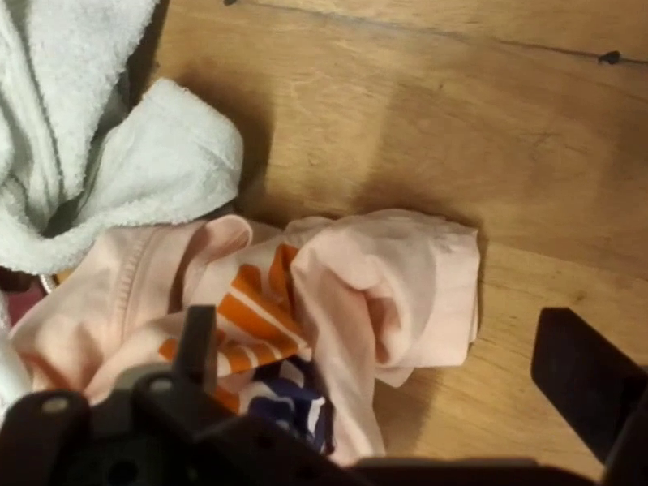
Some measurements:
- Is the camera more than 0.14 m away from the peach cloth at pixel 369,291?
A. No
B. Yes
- B
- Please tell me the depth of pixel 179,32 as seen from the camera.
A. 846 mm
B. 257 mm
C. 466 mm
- B
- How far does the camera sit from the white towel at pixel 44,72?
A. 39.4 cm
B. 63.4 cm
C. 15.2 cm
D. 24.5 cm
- D
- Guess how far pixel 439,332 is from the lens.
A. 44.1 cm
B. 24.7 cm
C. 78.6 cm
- B
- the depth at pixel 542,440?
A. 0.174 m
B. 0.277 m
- B
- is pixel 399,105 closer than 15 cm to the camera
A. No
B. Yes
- A
